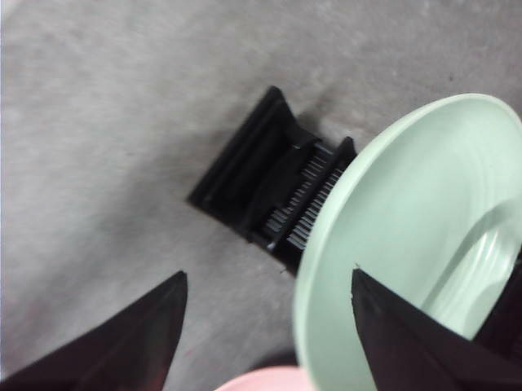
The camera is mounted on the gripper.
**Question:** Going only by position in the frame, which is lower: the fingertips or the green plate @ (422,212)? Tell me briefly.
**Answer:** The fingertips are lower in the frame.

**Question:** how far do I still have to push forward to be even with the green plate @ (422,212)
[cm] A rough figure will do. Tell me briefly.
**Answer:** Still 11 centimetres.

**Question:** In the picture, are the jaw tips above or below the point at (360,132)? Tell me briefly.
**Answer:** In the picture, the jaw tips are below the point at (360,132).

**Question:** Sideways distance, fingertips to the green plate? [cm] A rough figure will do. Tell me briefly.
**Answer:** 10 centimetres to the right, roughly.

